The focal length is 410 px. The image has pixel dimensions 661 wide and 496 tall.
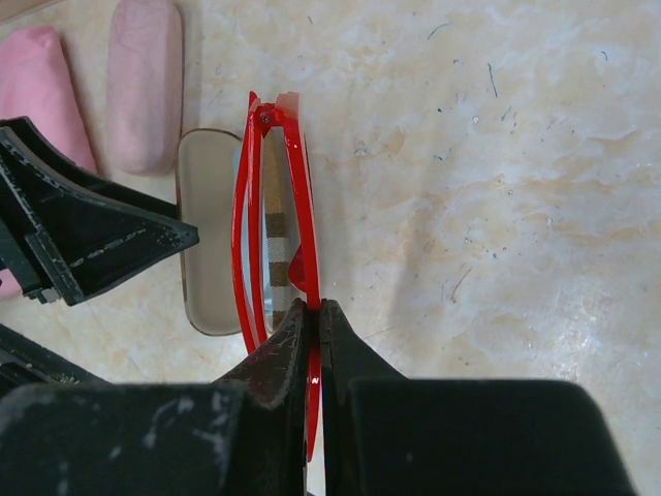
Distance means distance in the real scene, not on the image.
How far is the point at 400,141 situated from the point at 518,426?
28.1 cm

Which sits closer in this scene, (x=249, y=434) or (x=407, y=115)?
(x=249, y=434)

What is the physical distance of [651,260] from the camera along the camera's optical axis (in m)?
0.239

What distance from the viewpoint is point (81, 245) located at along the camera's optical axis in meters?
0.226

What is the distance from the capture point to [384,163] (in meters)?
0.298

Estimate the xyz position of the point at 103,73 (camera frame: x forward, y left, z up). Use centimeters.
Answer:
(40.2, 22.7, 17.8)

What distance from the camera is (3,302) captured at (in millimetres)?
446

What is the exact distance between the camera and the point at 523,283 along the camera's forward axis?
264mm

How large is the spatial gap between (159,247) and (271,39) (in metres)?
0.202

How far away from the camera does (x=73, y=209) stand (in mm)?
217

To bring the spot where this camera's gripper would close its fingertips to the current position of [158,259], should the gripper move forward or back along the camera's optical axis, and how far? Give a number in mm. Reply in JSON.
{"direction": "forward", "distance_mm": 105}

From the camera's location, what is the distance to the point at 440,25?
28.6cm

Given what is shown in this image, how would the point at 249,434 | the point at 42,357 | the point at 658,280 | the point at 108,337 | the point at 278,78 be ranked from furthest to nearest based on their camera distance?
the point at 42,357
the point at 108,337
the point at 278,78
the point at 658,280
the point at 249,434

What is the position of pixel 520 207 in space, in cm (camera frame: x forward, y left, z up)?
(26.6, -12.5, 2.9)

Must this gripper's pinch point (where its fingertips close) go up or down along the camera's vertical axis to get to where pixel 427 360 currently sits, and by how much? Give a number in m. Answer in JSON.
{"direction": "down", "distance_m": 0.056}

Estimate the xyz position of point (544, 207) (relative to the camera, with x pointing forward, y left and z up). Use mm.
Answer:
(260, -139, 29)

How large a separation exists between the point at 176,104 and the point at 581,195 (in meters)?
0.323

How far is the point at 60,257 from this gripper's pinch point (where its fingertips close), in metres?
0.160

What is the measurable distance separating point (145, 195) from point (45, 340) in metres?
0.249

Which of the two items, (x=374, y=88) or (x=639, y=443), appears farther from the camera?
(x=374, y=88)

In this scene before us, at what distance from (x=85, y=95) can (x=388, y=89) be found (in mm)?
317

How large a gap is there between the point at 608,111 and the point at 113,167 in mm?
412

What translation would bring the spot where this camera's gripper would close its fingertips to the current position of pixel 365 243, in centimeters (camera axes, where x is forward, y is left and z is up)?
(15.4, -3.0, 2.6)

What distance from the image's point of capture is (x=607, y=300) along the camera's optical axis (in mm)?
247

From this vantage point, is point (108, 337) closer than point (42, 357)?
Yes

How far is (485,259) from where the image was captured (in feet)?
0.893

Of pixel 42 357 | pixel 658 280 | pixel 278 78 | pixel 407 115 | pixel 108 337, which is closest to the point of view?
pixel 658 280
